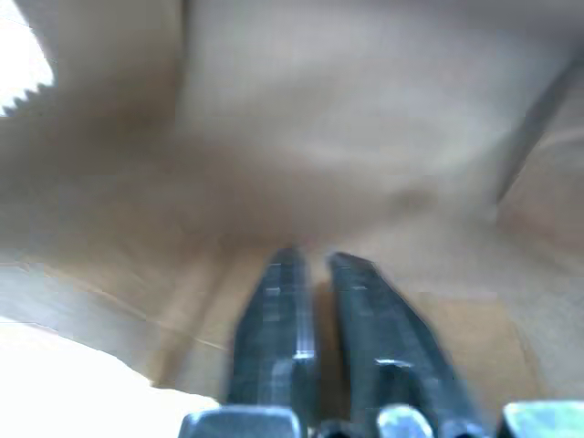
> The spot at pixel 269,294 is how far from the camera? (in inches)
Approx. 2.9 in
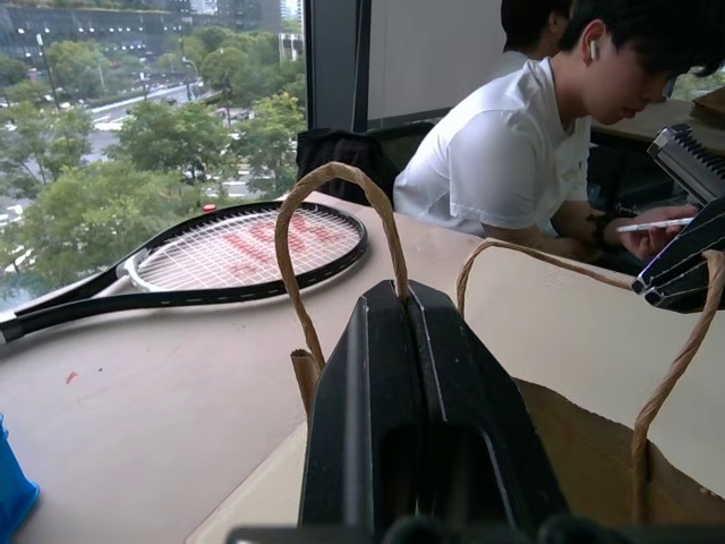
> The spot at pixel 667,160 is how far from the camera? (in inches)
Approx. 9.3 in
